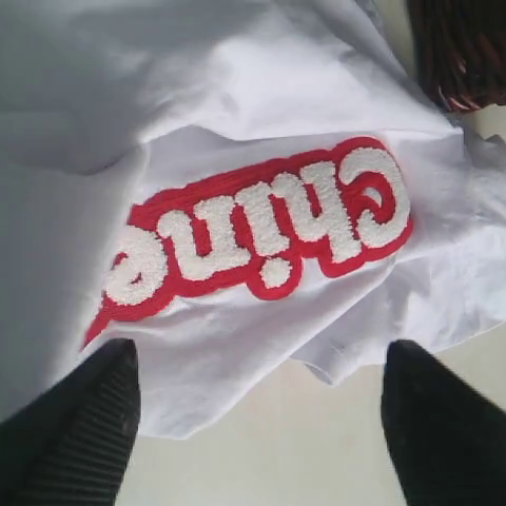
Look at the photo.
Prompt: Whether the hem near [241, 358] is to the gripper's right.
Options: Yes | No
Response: No

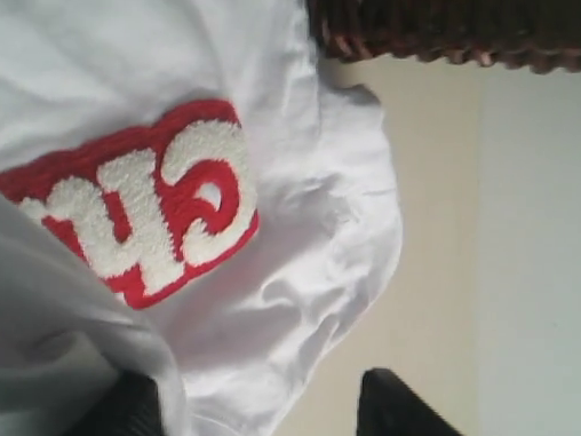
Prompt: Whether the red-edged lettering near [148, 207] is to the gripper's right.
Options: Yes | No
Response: No

